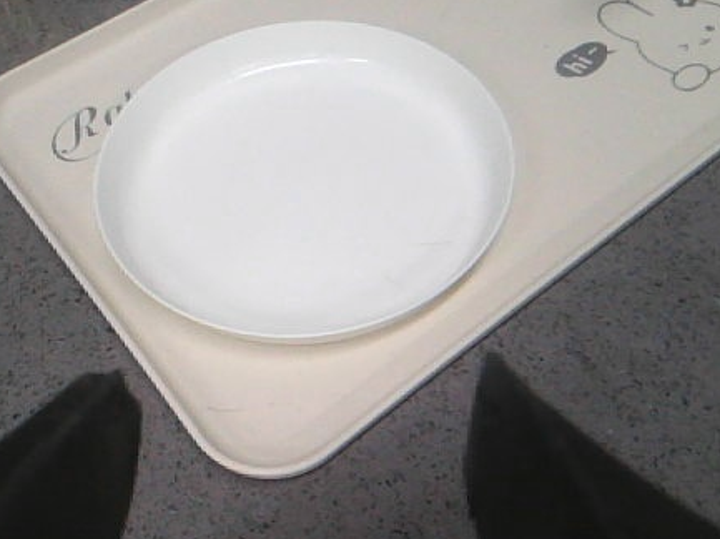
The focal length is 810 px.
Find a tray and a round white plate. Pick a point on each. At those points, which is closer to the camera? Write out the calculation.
Tray: at (631, 40), depth: about 41.6 cm
Round white plate: at (306, 178), depth: about 37.6 cm
Comparison: 37.6 < 41.6
Closer to the camera: round white plate
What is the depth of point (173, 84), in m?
0.402
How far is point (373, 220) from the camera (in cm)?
35.8
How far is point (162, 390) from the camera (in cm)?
31.0
